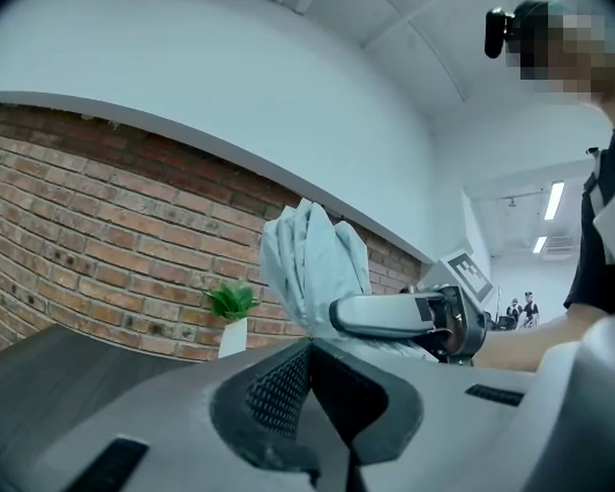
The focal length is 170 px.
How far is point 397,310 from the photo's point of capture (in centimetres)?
11.2

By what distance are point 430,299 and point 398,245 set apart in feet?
3.218

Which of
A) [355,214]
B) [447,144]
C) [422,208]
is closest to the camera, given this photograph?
[355,214]

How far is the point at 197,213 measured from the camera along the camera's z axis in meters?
0.521

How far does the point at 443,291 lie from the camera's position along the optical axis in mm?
127

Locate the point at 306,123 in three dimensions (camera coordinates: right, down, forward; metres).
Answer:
(-0.007, -0.489, 0.618)

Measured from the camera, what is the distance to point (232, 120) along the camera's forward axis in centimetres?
46.8

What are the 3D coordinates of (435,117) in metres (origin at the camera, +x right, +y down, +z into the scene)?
(1.466, -1.522, 1.491)

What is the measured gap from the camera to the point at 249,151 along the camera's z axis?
0.492 m

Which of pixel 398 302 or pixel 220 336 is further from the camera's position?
pixel 220 336

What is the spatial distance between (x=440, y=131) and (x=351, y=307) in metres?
2.355

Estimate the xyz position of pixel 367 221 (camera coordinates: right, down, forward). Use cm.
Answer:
(27.9, -11.8, 78.6)

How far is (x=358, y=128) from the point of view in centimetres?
78.9

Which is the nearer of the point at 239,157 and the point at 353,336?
the point at 353,336

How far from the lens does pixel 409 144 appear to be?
1.105m

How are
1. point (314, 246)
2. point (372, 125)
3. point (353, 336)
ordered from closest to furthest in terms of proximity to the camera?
point (353, 336) → point (314, 246) → point (372, 125)

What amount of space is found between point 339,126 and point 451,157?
1.394 meters

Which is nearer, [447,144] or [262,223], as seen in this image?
[262,223]

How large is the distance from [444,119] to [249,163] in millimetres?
2231

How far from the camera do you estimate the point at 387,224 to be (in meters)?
0.818

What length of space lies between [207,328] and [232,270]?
21.2 centimetres

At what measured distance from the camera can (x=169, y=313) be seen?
440mm

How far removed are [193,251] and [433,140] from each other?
7.620 feet
